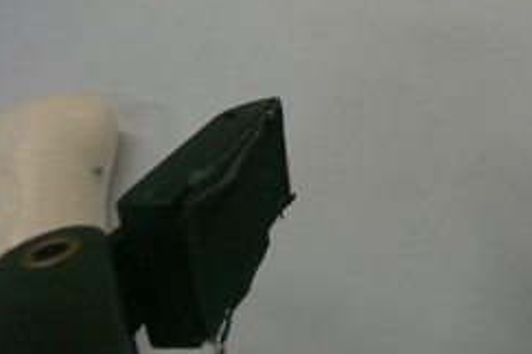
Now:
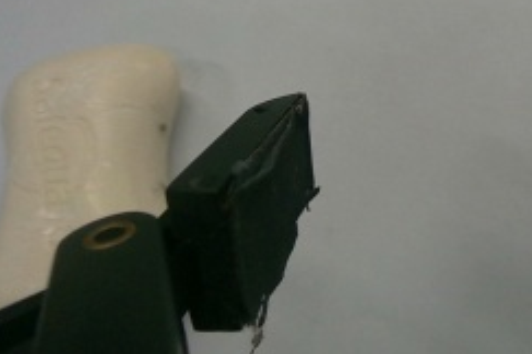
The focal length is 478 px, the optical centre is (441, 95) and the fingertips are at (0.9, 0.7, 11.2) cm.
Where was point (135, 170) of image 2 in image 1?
[65, 216]
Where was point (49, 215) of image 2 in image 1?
out of view
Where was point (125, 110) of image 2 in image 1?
[55, 158]
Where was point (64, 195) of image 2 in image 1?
out of view
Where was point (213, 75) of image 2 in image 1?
[156, 114]
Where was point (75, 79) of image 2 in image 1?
[2, 133]
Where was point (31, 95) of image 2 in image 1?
out of view
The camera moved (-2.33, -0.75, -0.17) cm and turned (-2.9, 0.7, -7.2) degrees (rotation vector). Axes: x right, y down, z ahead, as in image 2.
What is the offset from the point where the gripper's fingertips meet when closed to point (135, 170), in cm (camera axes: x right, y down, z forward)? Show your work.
In image 1: (65, 216)
Lens distortion: small
With the camera's turn undone = (65, 216) rotated by (2.9, -0.7, 7.2) degrees = (48, 143)
Parallax in x = 48 - 135 = -87 px
Pixels from centre = 48 - 441 = -393 px
Depth = (focal length × move right - pixels from centre × move ahead) / parallax = (478 × (-2.33) - (-393) × (-0.17)) / (-87) = (-1113.74 - 66.81) / (-87) = -1180.55 / (-87) = 13.6 cm
Right of the camera = (x - centre x) × depth / focal length = (135 - 441) × 13.6 / 478 = -8.7 cm
Down from the camera = (y - centre y) × depth / focal length = (170 - 95) × 13.6 / 478 = 2.1 cm
Offset = (right, down, depth) - fingertips = (-8.7, 2.1, 13.6) - (0.9, 0.7, 11.2) = (-9.6, 1.4, 2.4) cm
If I closed now, would that point be between the fingertips? no
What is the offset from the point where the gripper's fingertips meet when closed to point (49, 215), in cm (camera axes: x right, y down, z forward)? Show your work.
In image 1: out of view, so can't triangulate
Depth by eye ≈ 12.0 cm
Right of the camera ≈ -10.0 cm
Down from the camera ≈ 3.0 cm
Offset = (right, down, depth) - fingertips = (-10.0, 3.0, 12.0) - (0.9, 0.7, 11.2) = (-10.9, 2.3, 0.8) cm
If I closed now, would that point be between the fingertips? no
